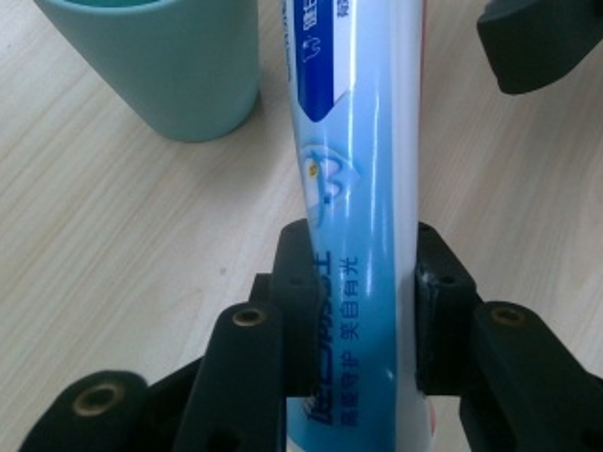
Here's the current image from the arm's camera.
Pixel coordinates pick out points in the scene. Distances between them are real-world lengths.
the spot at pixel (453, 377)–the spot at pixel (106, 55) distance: 157 mm.
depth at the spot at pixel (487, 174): 226 mm.
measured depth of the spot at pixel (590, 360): 197 mm.
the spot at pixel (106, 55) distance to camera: 153 mm.
